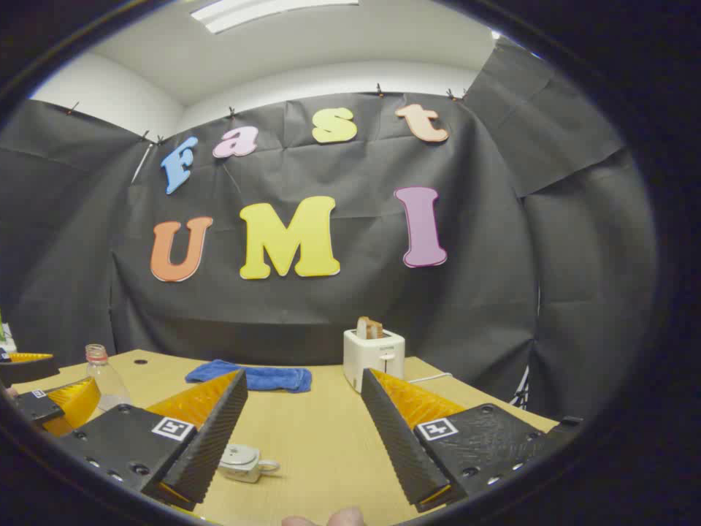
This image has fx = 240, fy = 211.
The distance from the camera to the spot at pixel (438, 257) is 71.7 centimetres.
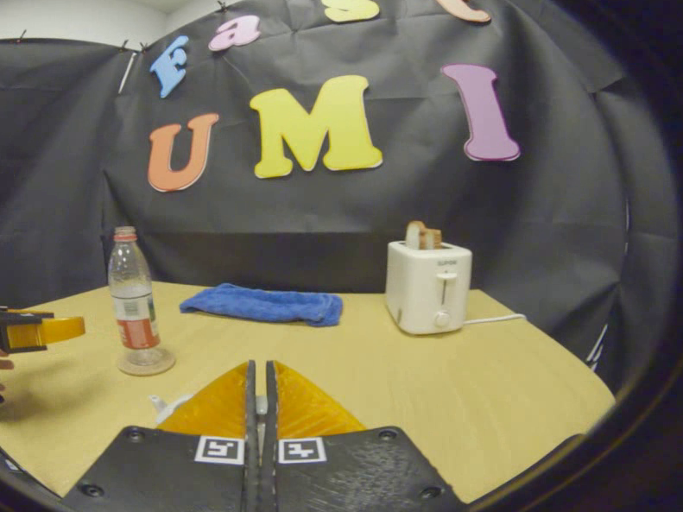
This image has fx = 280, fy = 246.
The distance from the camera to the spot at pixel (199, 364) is 33.9 centimetres.
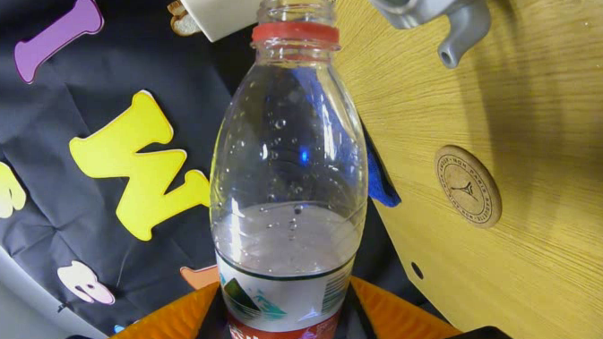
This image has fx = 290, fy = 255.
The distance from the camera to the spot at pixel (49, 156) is 53.9 centimetres.
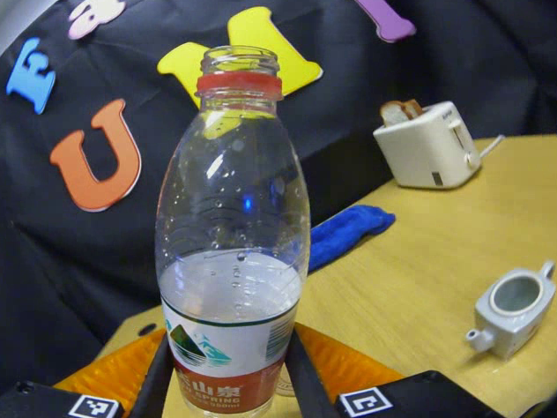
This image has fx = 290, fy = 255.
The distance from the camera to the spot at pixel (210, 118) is 9.0 centimetres.
